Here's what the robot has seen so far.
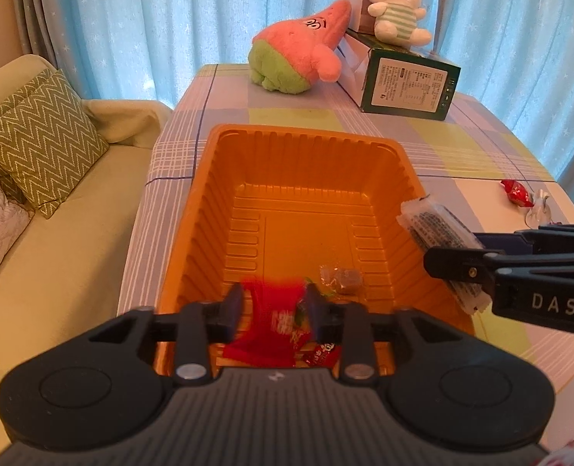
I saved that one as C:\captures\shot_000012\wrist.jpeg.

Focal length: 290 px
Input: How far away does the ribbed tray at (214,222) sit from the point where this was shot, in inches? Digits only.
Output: 9.6
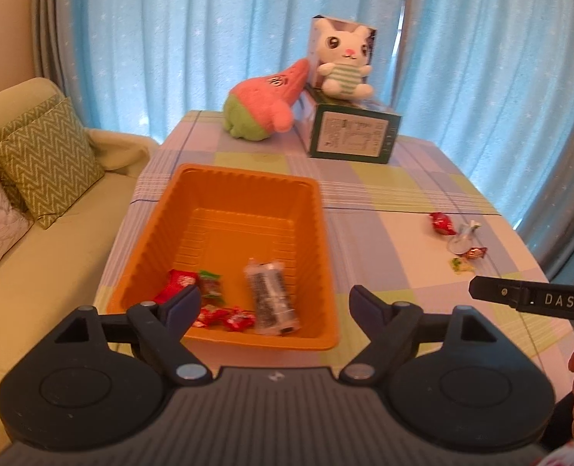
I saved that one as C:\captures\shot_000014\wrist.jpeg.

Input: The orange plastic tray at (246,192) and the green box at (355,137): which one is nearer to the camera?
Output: orange plastic tray
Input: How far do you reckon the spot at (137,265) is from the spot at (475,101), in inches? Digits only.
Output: 42.5
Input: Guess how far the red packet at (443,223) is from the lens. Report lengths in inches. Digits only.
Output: 18.4
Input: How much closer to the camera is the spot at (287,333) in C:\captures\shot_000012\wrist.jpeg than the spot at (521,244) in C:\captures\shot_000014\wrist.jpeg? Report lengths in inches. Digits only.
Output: 14.3
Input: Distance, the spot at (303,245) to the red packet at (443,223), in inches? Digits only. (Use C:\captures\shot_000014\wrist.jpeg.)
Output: 11.0
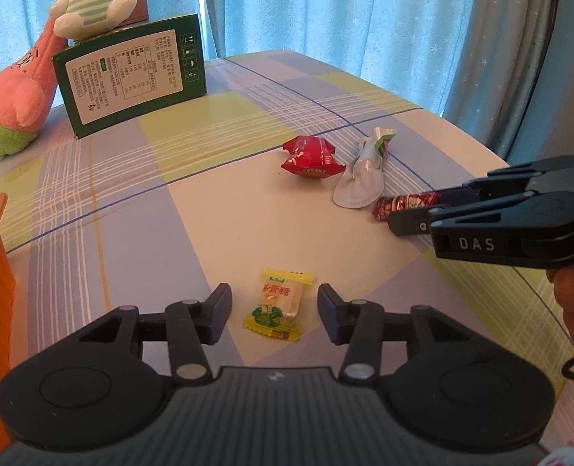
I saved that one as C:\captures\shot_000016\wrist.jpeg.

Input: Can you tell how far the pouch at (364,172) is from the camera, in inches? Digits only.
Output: 9.2
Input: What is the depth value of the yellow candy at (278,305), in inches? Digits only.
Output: 6.2
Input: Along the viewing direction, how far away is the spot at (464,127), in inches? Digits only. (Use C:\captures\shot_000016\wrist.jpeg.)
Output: 39.1
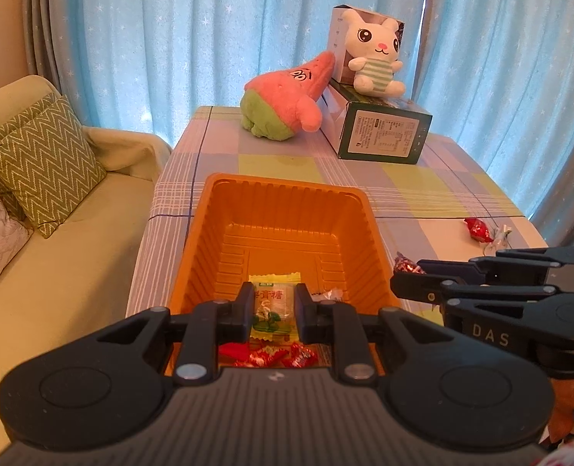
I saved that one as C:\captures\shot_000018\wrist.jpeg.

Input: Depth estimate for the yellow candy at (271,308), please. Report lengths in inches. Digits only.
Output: 5.7
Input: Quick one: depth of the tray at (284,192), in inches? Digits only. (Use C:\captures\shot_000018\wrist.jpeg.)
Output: 14.8
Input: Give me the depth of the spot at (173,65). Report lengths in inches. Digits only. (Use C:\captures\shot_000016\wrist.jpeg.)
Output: 12.5
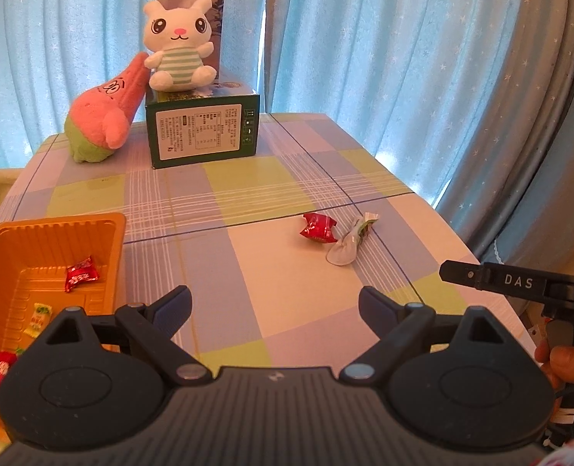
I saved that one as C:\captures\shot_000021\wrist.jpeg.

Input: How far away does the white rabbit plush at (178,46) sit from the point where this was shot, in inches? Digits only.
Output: 14.9
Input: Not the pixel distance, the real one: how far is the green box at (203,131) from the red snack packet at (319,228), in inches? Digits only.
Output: 10.7
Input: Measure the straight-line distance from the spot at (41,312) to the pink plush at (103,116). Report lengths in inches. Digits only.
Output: 14.4
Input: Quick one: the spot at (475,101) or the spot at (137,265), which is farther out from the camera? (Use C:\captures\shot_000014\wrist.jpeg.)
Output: spot at (475,101)
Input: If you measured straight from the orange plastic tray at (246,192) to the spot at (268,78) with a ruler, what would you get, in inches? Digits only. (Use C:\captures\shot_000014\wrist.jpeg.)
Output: 14.4
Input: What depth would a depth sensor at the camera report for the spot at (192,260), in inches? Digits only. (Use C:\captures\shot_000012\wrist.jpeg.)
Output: 7.6
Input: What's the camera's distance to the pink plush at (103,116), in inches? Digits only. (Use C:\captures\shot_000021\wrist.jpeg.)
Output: 16.5
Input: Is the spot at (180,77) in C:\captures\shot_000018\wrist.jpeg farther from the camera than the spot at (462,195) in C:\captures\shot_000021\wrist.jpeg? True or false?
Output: False
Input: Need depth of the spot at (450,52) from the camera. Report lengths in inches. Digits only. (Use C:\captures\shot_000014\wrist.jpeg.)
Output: 27.0
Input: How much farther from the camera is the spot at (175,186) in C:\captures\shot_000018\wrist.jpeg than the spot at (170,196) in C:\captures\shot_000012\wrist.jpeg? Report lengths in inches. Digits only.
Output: 5.0
